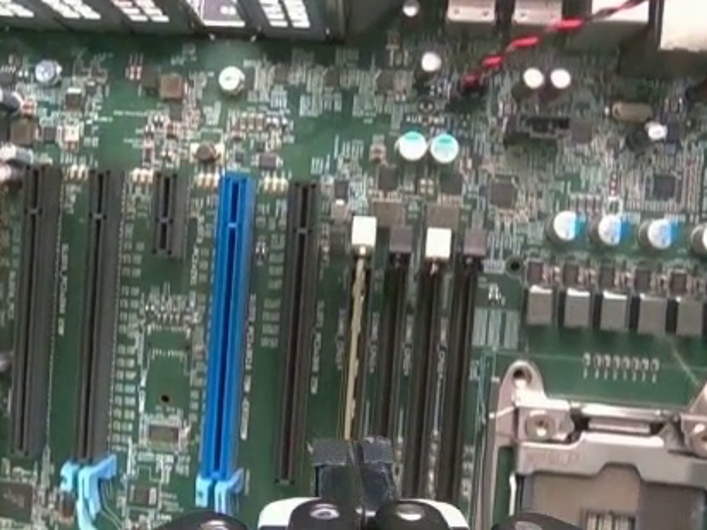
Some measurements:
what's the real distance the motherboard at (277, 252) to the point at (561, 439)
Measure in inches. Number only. 4.0
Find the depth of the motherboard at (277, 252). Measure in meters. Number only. 0.205
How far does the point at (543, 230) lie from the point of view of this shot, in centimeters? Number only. 20.3
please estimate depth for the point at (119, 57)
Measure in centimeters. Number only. 20.4
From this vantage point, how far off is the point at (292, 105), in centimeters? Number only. 20.3
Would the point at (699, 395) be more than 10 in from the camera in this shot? No
